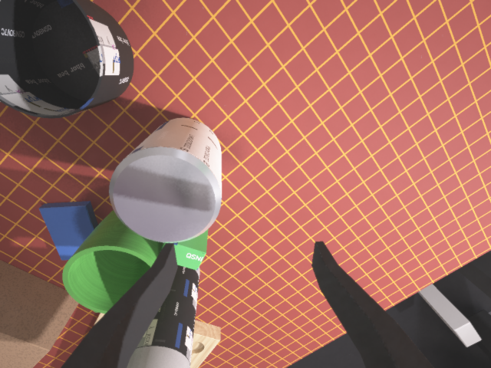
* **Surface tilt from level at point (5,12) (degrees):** 88°
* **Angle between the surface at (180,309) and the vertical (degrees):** 0°
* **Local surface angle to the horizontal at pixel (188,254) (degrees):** 0°
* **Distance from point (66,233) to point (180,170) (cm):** 21 cm
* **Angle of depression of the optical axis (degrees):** 64°
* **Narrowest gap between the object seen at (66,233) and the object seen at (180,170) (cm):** 9 cm
